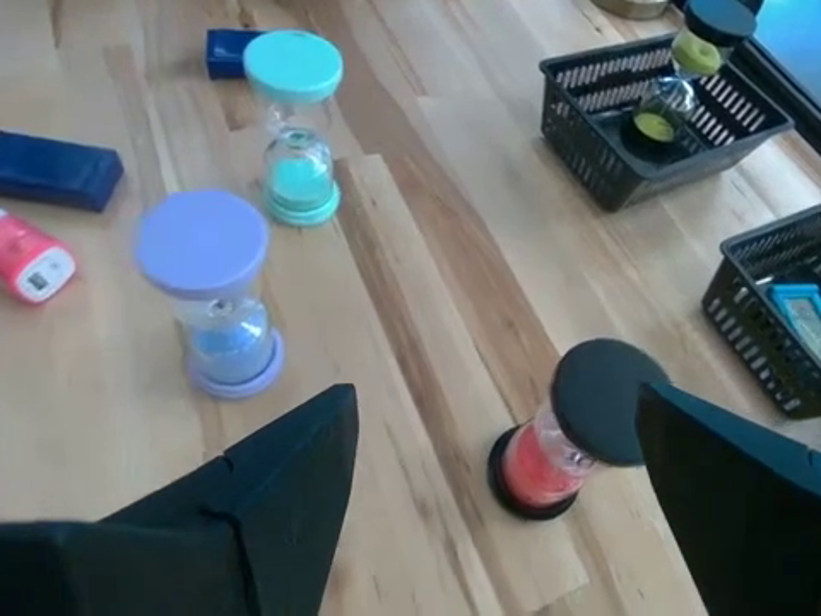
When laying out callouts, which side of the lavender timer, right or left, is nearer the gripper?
right

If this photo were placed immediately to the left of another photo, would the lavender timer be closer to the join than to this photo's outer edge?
no

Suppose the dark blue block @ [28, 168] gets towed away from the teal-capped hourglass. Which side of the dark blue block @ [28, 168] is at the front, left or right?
left

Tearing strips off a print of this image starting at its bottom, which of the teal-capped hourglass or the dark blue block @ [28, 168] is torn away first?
the dark blue block

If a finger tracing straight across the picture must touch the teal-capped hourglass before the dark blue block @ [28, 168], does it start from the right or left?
right

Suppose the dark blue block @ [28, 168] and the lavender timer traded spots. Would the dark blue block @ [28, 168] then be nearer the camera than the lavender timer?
yes

